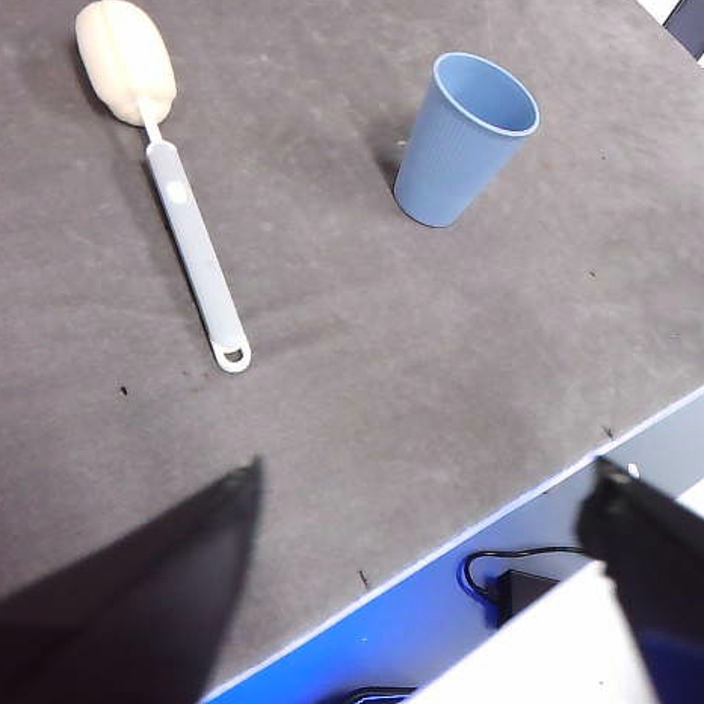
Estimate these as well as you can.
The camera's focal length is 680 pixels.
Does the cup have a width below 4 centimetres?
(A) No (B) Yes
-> A
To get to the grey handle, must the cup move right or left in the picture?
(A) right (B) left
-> B
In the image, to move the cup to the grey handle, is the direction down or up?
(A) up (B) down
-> B
